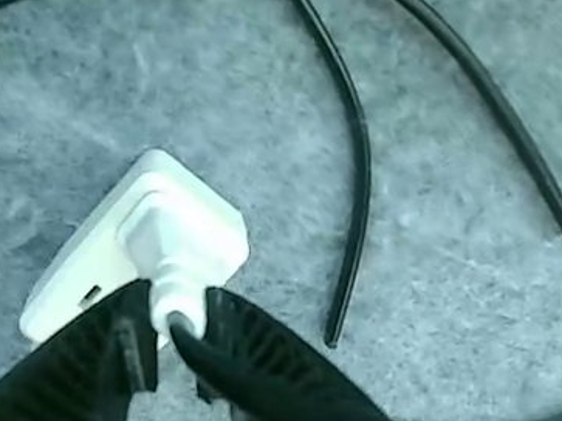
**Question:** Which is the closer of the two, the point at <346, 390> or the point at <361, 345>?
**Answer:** the point at <346, 390>

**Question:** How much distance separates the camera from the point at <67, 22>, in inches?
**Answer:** 5.6 inches

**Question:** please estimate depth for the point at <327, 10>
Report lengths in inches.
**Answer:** 5.7 inches

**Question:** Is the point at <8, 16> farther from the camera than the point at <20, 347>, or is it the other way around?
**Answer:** the point at <20, 347>

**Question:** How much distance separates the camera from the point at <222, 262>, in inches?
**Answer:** 5.6 inches

